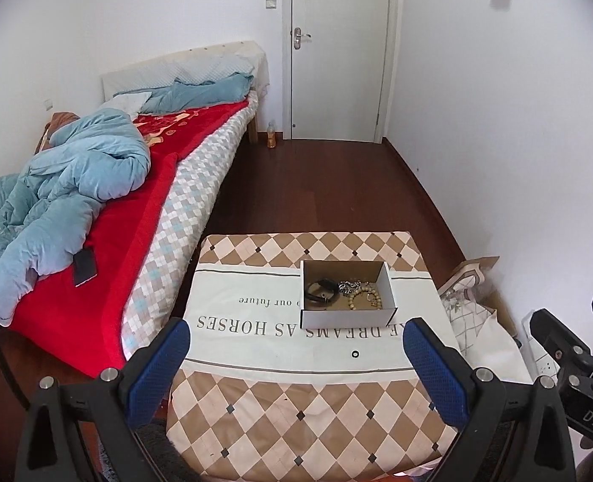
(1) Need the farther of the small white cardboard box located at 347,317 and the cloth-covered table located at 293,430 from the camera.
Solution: the small white cardboard box
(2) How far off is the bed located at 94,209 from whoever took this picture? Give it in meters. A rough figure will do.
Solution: approx. 0.65 m
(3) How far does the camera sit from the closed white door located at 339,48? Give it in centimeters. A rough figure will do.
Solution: approx. 171 cm
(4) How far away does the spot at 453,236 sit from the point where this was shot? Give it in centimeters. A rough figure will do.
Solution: approx. 127 cm
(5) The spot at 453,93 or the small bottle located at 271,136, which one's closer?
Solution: the spot at 453,93
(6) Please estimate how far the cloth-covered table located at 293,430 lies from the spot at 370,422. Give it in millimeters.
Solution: approx. 133 mm
